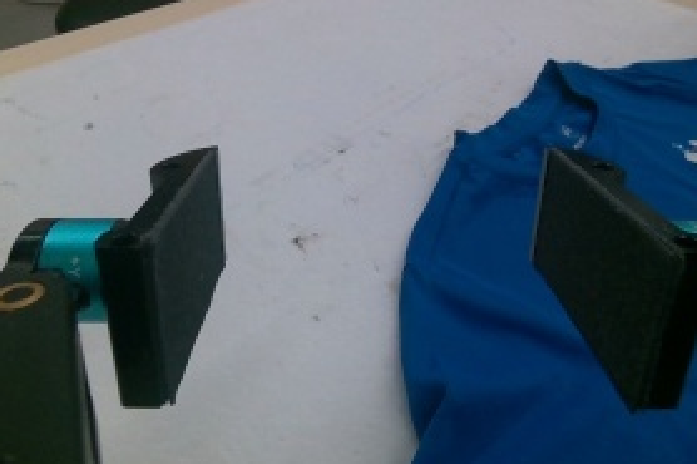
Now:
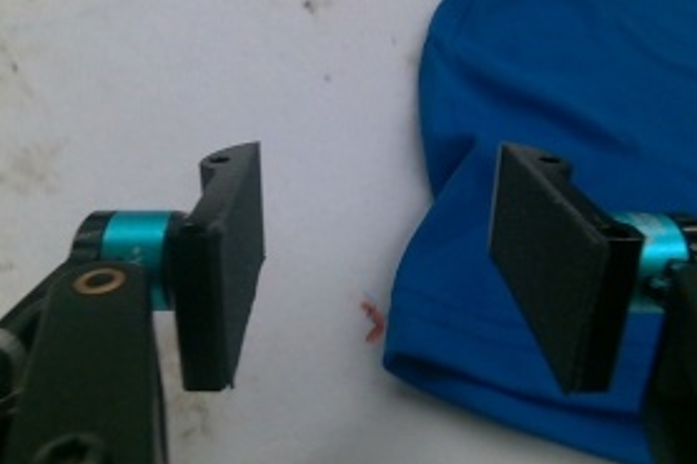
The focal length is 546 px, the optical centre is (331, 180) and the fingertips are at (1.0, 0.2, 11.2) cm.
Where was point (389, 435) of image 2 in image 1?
out of view
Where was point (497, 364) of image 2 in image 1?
out of view
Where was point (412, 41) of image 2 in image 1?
[393, 266]
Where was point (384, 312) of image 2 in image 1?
out of view
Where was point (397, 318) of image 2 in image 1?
out of view
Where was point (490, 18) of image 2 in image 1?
[463, 232]
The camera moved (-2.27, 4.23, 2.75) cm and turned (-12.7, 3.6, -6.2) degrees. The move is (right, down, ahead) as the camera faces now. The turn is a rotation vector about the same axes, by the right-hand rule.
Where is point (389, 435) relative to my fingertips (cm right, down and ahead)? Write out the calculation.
Match in image 1: out of view, so can't triangulate
Estimated depth ≈ 13.1 cm
Right of the camera = (x - centre x) · depth / focal length = (389 - 331) · 13.1 / 546 = 1.4 cm
Down from the camera = (y - centre y) · depth / focal length = (435 - 180) · 13.1 / 546 = 6.1 cm
From the fingertips = (right, down, depth) - fingertips = (1.4, 6.1, 13.1) - (1.0, 0.2, 11.2) = (0.4, 5.9, 1.9) cm
Between the fingers? no
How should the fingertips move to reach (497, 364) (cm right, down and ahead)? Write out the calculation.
Match in image 1: out of view, so can't triangulate
Estimated depth ≈ 14.5 cm
Right of the camera = (x - centre x) · depth / focal length = (497 - 331) · 14.5 / 546 = 4.4 cm
Down from the camera = (y - centre y) · depth / focal length = (364 - 180) · 14.5 / 546 = 4.9 cm
From the fingertips = (right, down, depth) - fingertips = (4.4, 4.9, 14.5) - (1.0, 0.2, 11.2) = (3.4, 4.7, 3.3) cm
Between the fingers? no
